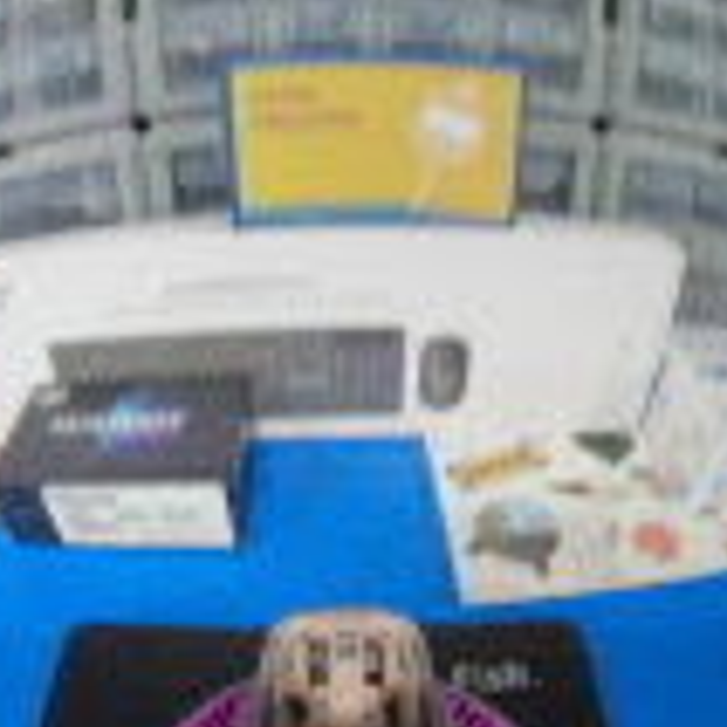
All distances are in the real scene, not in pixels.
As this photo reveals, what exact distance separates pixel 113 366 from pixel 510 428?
10.39 inches

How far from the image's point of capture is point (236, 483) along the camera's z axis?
0.312m

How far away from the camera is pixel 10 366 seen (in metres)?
0.352

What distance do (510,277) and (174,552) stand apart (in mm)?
246

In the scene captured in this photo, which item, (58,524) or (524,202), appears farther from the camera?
(524,202)

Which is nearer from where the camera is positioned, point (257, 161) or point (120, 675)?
point (120, 675)

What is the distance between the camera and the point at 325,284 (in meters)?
0.338

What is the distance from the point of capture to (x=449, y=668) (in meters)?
0.250

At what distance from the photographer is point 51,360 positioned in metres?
0.351

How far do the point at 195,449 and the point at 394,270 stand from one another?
14.6 centimetres

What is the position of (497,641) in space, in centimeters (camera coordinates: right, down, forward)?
(6.6, 13.1, 26.2)

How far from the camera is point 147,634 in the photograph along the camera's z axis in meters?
0.262

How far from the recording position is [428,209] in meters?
0.315

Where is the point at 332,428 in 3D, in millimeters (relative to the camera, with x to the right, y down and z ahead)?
(-20, 42, 391)

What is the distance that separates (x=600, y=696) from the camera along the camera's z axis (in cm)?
23.3

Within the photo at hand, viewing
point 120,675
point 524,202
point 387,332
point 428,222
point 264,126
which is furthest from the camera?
point 524,202

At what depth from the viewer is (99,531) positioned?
0.992 feet

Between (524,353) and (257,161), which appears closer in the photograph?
(257,161)

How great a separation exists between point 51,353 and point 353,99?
0.239m

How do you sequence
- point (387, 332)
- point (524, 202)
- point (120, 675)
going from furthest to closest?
point (524, 202)
point (387, 332)
point (120, 675)

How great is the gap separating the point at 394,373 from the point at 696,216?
256 mm

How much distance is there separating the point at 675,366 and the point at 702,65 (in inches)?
8.46

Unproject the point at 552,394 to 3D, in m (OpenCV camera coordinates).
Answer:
(0.125, 0.018, 0.385)
